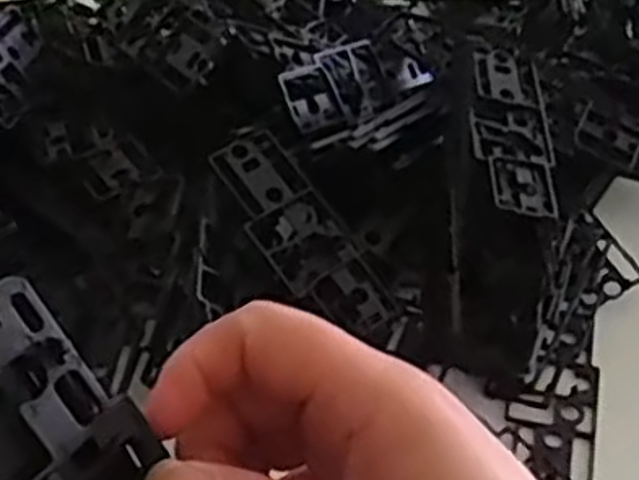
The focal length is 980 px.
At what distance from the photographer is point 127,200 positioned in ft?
1.678

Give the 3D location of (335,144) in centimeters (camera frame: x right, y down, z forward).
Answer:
(0.9, -5.0, 52.1)

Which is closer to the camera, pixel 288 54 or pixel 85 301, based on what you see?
pixel 85 301

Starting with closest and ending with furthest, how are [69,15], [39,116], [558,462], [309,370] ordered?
1. [309,370]
2. [558,462]
3. [39,116]
4. [69,15]

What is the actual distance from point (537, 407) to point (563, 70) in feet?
0.932

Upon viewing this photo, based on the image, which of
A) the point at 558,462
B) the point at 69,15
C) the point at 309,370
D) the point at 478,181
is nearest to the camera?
the point at 309,370

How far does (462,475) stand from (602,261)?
1.174 feet

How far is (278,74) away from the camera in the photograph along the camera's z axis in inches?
21.51

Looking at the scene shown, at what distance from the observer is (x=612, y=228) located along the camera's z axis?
0.567m

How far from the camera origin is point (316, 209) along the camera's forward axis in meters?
0.509

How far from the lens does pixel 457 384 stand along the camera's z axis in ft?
1.589

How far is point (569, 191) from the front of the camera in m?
0.563

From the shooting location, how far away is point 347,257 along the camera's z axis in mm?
496

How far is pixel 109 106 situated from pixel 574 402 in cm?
30.0

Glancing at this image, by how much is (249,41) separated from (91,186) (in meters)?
0.123

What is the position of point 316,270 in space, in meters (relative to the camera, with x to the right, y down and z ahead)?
(-0.002, 0.016, 0.493)

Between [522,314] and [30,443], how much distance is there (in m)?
0.316

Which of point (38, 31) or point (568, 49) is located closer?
point (38, 31)

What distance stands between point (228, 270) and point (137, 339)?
0.192ft

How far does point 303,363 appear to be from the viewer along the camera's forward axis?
0.714 feet

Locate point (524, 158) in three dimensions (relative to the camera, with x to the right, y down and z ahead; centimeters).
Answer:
(10.7, -4.2, 51.7)

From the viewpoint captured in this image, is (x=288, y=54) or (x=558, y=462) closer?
(x=558, y=462)

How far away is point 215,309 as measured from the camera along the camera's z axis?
46.2 centimetres
